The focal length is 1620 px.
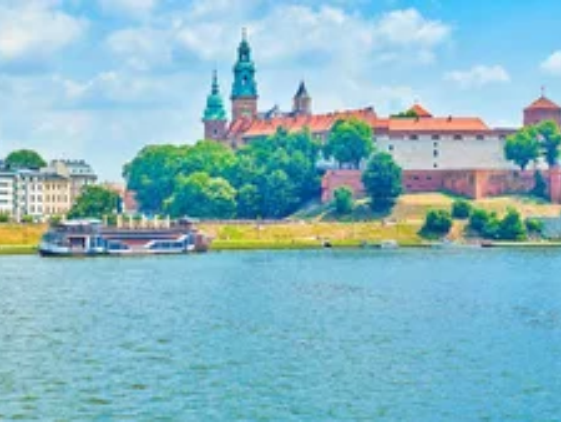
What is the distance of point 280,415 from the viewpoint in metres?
49.3

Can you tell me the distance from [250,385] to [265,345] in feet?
41.4

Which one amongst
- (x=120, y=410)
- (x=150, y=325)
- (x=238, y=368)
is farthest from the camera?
(x=150, y=325)

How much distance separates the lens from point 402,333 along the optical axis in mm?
73468

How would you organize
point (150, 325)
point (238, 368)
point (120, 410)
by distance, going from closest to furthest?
1. point (120, 410)
2. point (238, 368)
3. point (150, 325)

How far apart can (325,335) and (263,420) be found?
2420 centimetres

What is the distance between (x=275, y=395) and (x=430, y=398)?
197 inches

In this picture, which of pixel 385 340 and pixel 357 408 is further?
pixel 385 340

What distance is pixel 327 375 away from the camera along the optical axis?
58.3 meters

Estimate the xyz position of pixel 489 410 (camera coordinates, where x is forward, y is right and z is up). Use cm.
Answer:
(5070, 644, -615)

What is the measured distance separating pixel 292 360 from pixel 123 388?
10225mm

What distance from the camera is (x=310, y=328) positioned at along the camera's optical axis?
76241 millimetres

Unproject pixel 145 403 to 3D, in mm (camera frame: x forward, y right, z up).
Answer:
(51232, -4257, -6079)

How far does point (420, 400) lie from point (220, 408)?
659 centimetres

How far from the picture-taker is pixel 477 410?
166 ft

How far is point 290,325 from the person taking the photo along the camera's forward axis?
255ft

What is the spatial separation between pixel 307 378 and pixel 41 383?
9.44 metres

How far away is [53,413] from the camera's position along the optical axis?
4934 centimetres

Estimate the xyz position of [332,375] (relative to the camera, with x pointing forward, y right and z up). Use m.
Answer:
(58.35, 1.86, -5.89)

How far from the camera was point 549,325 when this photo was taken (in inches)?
3054

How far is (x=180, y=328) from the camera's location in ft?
247

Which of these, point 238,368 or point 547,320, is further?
point 547,320
